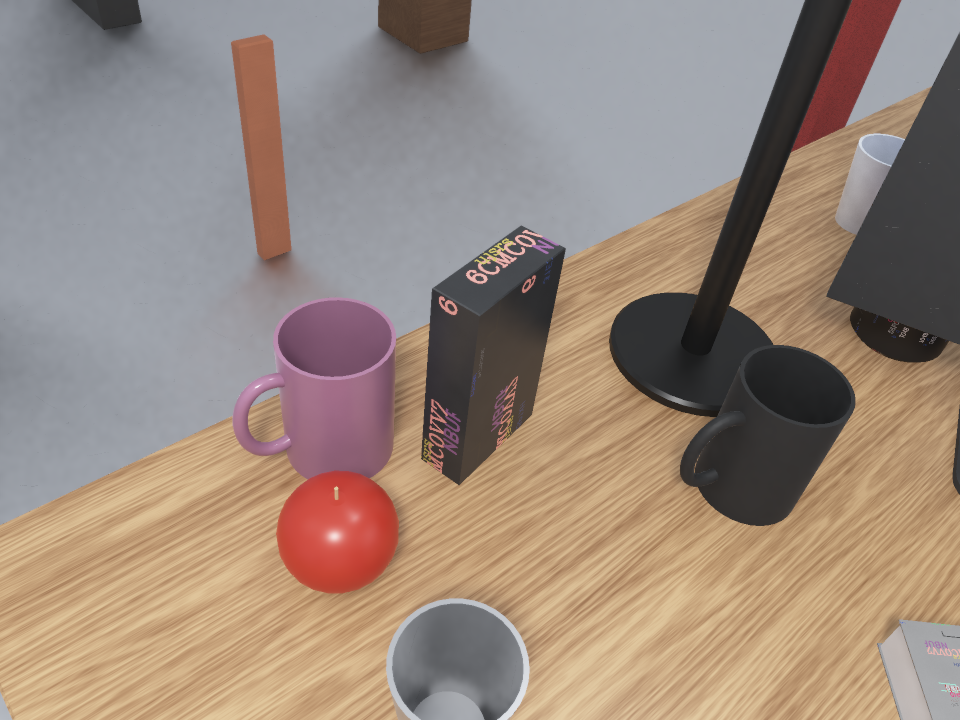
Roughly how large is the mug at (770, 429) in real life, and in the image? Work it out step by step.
Physical span ≈ 13.5 cm
Opposite edges: (718, 511), (818, 356)
Apparent span = √((818 − 718)² + (511 − 356)²) = 184 px
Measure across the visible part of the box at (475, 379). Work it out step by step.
Physical span ≈ 18.6 cm
Opposite edges: (455, 482), (505, 236)
Apparent span = √((505 − 455)² + (482 − 236)²) = 251 px
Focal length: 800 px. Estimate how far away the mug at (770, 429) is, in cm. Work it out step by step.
Depth = focal length × physical span ÷ apparent span = 800 × 13.5 ÷ 184 = 58.7 cm
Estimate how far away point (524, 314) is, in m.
0.54
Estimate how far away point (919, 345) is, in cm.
72.6
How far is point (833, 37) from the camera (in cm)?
51.3
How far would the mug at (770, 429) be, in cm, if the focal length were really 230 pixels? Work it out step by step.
Depth = focal length × physical span ÷ apparent span = 230 × 13.5 ÷ 184 = 16.9 cm
